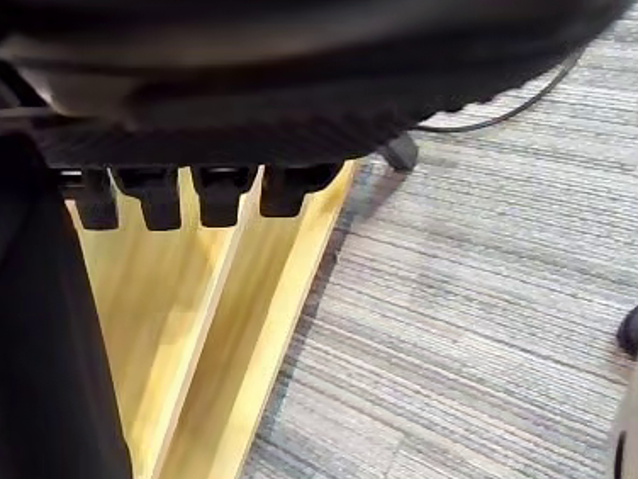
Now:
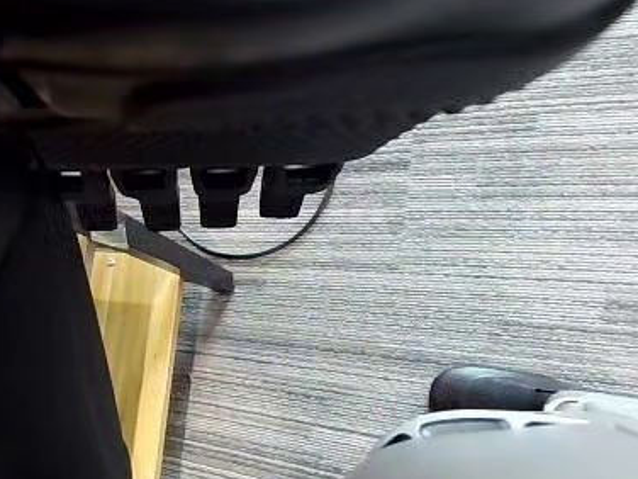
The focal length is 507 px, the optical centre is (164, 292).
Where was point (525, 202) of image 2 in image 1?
out of view
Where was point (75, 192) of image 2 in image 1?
on the gripper
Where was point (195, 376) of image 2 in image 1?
[343, 257]
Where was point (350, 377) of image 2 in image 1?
[528, 288]
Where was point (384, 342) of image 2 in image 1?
[585, 254]
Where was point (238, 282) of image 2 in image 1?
[422, 160]
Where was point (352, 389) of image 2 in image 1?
[526, 301]
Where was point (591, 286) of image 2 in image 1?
out of view
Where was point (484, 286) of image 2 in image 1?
out of view
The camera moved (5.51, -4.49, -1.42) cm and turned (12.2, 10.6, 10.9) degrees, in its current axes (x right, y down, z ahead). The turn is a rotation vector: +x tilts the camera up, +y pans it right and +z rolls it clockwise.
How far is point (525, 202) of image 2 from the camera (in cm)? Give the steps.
In image 1: out of view, so can't triangulate
Depth ~ 48.8 cm
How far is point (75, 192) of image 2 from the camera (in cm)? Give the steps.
In image 1: it moves with the camera, so can't triangulate
Depth ~ 8.5 cm
